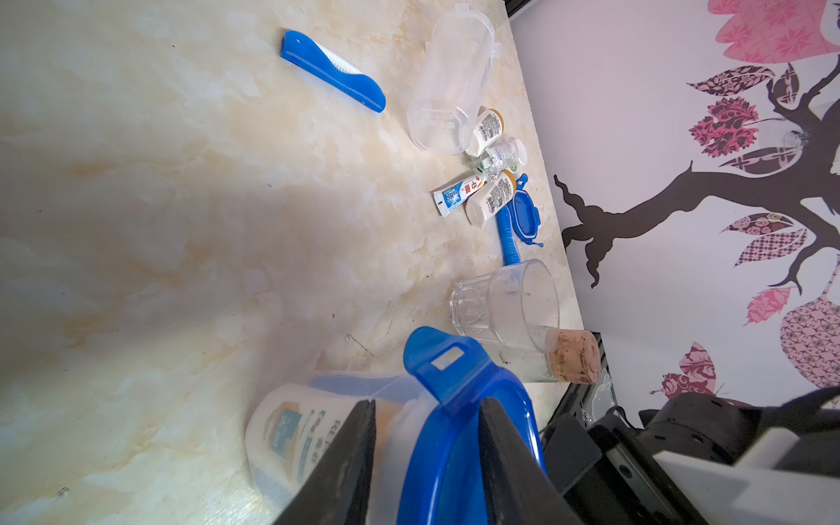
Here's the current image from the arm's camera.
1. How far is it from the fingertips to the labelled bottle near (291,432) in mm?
~85 millimetres
